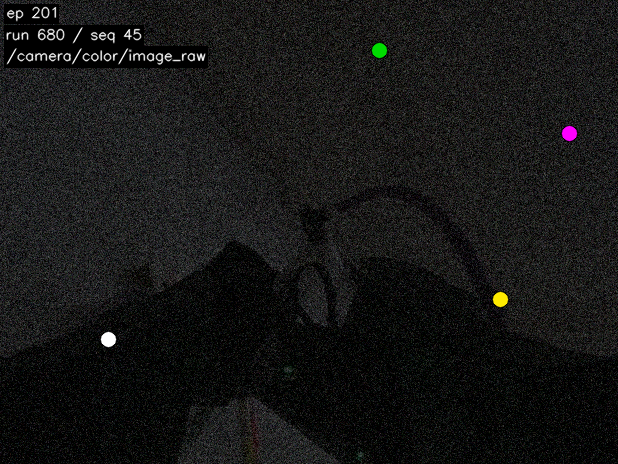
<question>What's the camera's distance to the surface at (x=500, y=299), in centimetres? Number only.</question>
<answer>89.9</answer>
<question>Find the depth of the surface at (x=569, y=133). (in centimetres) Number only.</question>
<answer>63.6</answer>
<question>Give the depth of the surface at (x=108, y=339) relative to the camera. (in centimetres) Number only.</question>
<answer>8.0</answer>
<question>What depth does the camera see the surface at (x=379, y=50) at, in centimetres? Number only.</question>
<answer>58.1</answer>
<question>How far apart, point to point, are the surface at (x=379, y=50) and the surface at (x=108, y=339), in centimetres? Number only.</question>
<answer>60.7</answer>
